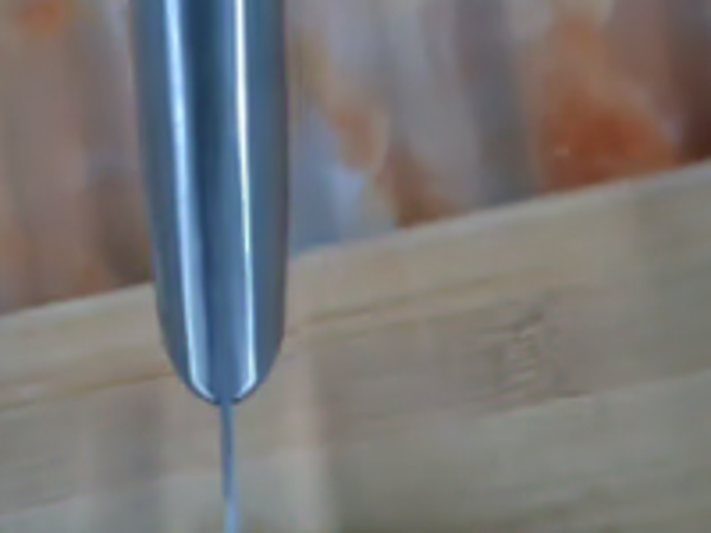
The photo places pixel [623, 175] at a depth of 33.0 centimetres.
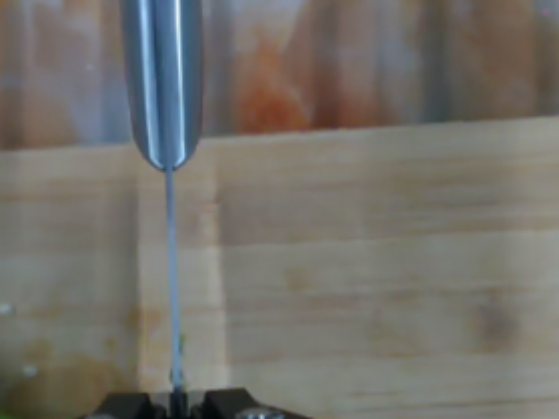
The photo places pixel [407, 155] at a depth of 32.5 centimetres.
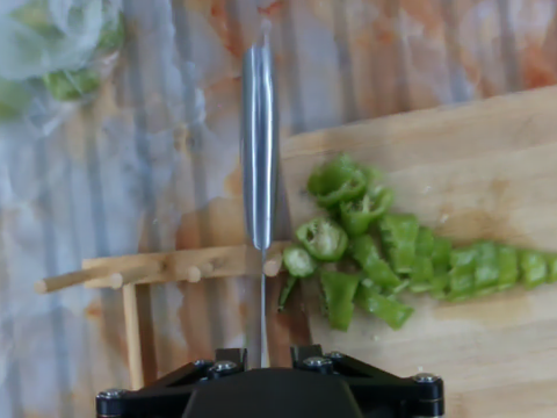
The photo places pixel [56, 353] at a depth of 40.4 centimetres.
